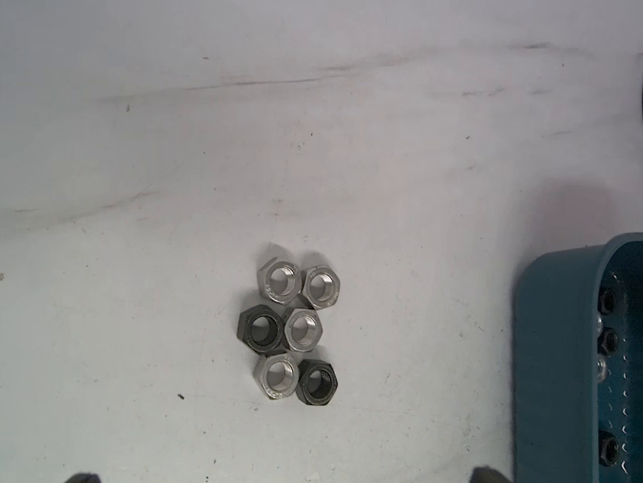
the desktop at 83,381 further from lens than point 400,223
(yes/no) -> No
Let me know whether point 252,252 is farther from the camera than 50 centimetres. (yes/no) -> No
